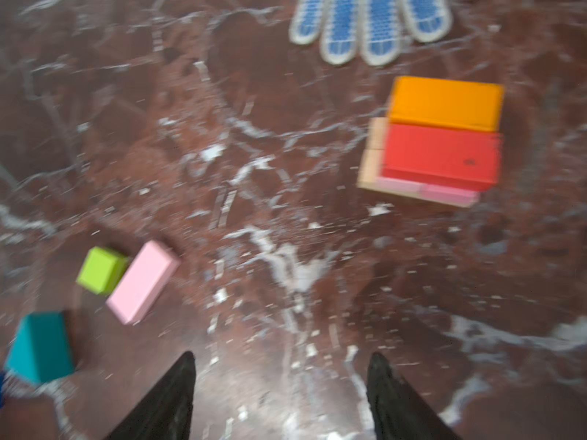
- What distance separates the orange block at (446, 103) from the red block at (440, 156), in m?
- 0.033 m.
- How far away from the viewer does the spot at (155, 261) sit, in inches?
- 8.1 in.
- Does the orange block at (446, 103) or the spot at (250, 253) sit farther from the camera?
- The spot at (250, 253).
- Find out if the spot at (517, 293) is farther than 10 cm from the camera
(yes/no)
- Yes.
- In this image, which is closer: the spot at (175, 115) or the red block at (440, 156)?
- The red block at (440, 156).
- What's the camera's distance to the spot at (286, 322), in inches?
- 7.5 in.
